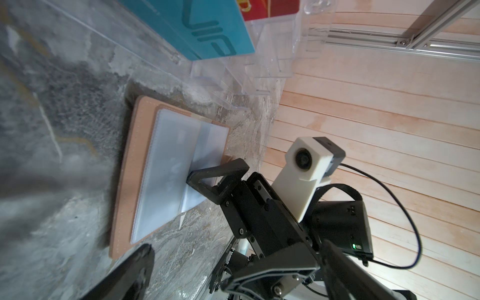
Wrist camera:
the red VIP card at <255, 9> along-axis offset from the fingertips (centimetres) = 7
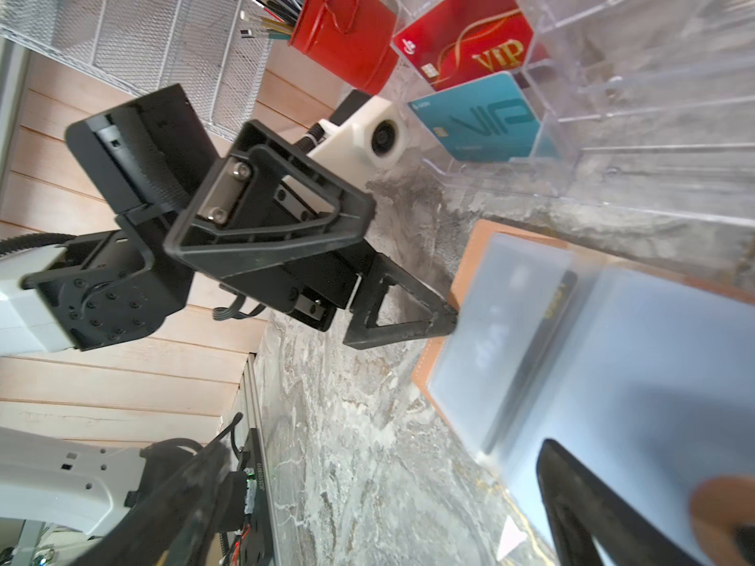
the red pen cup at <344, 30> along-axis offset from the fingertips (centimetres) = 38
